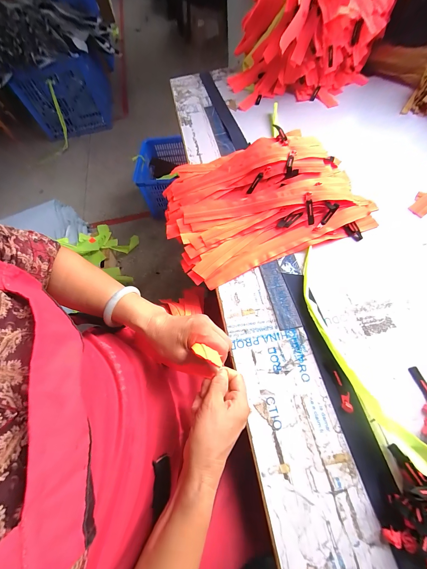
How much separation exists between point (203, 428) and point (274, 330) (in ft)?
0.625

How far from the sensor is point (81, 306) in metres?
0.323

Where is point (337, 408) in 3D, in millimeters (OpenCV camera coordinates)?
(179, 178, 312)

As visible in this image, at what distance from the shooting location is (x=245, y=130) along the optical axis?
73.6cm

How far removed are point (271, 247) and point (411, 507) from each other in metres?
0.390

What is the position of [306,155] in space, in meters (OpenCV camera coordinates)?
(0.190, -0.265, 0.444)

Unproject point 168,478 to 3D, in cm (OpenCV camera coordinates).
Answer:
(-5.7, 24.6, 27.5)

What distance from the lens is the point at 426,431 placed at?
0.286 metres

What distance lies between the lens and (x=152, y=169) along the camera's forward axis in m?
1.526

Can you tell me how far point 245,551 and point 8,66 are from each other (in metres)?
2.517

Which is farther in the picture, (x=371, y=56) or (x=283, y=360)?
(x=371, y=56)

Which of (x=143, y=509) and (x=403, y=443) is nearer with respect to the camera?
(x=143, y=509)

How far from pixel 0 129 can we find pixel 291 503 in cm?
297.8

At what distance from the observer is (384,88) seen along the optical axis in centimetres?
71.7

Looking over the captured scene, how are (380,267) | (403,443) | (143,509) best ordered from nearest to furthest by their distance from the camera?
(143,509), (403,443), (380,267)

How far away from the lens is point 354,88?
71.7cm

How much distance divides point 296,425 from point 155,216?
4.668 feet

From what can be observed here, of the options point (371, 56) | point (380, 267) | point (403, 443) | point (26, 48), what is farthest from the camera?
point (26, 48)

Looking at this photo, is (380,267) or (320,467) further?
(380,267)

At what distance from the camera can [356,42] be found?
2.063 ft

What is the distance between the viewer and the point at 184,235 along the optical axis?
45.7 cm

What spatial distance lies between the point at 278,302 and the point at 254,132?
2.125 ft

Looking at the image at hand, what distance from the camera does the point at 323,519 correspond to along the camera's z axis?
0.863 ft
